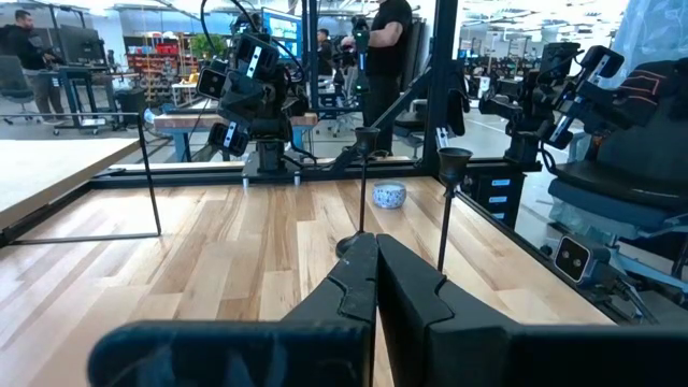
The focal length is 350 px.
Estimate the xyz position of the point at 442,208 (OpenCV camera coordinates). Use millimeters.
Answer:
(177, 20, 644)

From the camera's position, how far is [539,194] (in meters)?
3.241

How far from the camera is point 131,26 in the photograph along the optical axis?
13.561 feet

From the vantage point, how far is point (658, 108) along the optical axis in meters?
1.798

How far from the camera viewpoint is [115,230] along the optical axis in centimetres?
54.1

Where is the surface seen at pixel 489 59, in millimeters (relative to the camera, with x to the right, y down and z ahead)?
(1677, -1607, 4050)

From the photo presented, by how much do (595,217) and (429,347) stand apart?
2.165 m

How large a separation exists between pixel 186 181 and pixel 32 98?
5349 millimetres

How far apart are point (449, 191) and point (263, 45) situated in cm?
38.5

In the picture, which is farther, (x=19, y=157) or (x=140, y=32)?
(x=140, y=32)

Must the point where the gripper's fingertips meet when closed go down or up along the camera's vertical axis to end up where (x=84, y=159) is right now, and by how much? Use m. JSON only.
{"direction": "up", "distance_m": 0.060}

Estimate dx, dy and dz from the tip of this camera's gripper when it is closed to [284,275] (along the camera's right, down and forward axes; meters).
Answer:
(-0.087, 0.079, 0.323)

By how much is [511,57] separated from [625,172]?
102.77 inches

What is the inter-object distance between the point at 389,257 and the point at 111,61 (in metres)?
5.383

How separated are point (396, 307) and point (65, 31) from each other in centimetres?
569.4

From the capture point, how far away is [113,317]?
0.358 meters

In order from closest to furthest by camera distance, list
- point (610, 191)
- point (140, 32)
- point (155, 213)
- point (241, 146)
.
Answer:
point (155, 213) → point (241, 146) → point (610, 191) → point (140, 32)

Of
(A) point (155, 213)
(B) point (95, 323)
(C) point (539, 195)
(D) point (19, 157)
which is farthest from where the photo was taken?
(C) point (539, 195)

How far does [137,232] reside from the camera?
0.539 meters

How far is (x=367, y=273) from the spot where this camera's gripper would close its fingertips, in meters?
0.032

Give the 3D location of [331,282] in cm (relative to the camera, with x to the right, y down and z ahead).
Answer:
(-0.3, 1.8, 7.4)

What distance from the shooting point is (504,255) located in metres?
0.484

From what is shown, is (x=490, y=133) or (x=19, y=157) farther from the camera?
(x=490, y=133)

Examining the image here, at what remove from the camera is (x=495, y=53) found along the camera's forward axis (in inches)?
158.47

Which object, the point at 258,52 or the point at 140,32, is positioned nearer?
the point at 258,52

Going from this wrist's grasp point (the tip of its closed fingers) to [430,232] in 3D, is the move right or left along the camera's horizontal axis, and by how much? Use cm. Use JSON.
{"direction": "right", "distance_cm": 12.2}

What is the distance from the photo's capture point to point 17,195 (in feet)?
0.905
